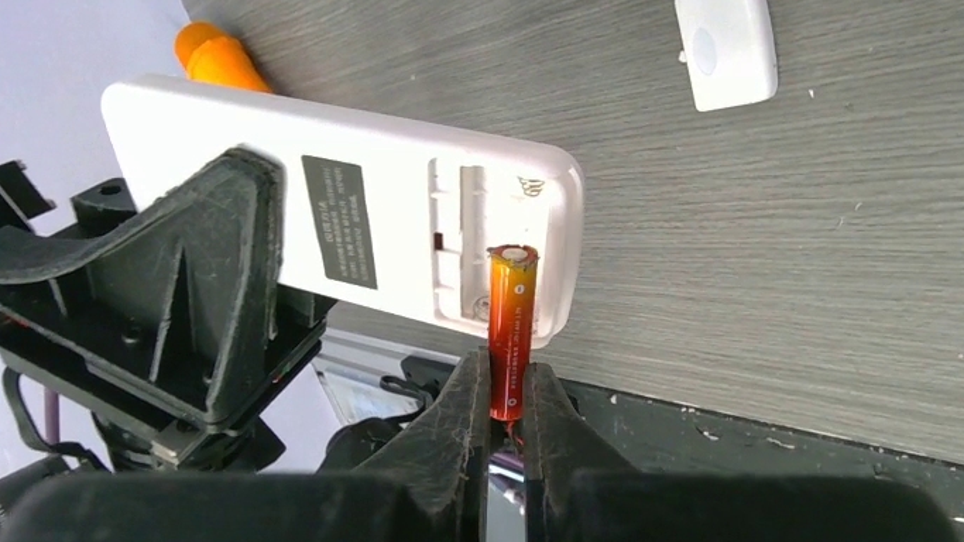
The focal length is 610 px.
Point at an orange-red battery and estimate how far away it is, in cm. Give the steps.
Location: (511, 259)
Edge pixels: (513, 246), (513, 421)
Span in pixels = 421 - 246 = 175 px
Real span ≈ 3.8 cm
Distance = focal length * real span / span in pixels = 610 * 3.8 / 175 = 13.2 cm
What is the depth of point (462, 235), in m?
0.149
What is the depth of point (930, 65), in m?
0.210
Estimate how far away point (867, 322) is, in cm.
26.9
